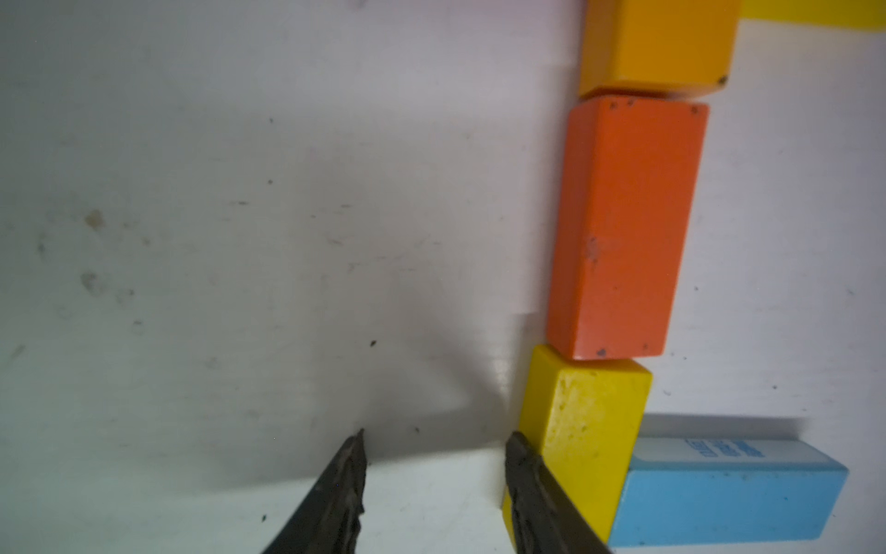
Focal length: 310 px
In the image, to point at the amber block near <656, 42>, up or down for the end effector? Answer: up
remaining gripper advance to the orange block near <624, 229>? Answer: 1.0 cm
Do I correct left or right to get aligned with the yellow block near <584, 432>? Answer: right
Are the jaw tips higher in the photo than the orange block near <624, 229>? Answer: no
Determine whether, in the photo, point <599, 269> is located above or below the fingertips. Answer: above
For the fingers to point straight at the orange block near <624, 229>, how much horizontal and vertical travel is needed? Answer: right: 4.5 cm / up: 6.3 cm
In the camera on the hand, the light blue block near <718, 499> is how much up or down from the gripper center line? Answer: down: 2.0 cm
